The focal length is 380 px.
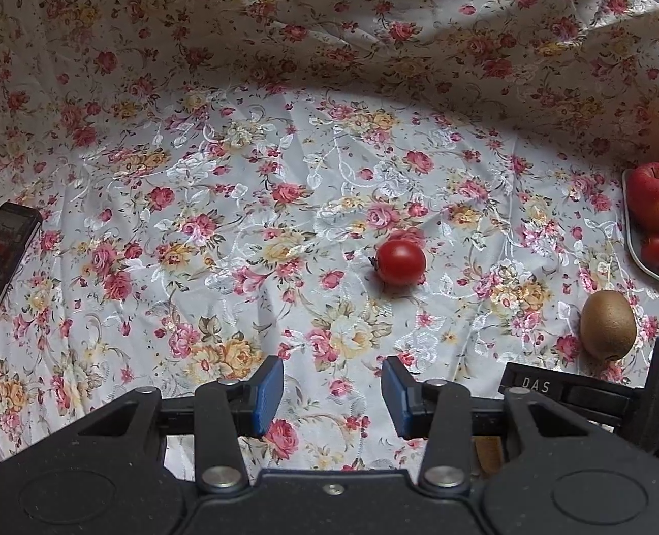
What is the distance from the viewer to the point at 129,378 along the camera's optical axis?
239mm

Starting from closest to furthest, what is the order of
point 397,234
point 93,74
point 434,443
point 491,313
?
point 434,443 → point 491,313 → point 397,234 → point 93,74

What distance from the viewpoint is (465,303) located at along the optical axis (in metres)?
0.27

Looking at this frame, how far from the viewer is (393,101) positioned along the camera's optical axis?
36.6 centimetres

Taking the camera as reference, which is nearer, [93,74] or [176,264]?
[176,264]

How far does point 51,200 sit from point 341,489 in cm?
39.6

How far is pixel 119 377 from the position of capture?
0.24m

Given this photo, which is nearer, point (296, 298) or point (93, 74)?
point (296, 298)

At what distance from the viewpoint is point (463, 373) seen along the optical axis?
246 mm

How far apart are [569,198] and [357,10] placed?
11.11 inches

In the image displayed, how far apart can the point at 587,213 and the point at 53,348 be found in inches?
19.69

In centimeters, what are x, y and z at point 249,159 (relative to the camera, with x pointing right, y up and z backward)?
(-7.2, 9.7, -32.5)

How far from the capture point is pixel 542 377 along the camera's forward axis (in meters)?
0.18

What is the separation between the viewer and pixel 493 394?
0.24 metres

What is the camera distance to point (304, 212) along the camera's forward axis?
302 millimetres

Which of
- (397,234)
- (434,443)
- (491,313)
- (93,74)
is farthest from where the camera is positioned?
(93,74)

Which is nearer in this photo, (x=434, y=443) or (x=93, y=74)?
(x=434, y=443)

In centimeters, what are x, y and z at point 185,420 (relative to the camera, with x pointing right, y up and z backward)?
(-3.9, -4.1, -9.1)

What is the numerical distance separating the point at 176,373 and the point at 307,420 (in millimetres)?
96

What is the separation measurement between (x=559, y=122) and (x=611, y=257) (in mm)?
158

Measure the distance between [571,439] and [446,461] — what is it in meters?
0.03

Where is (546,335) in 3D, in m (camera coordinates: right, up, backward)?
(0.169, -0.052, -0.259)

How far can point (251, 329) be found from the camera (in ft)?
0.85
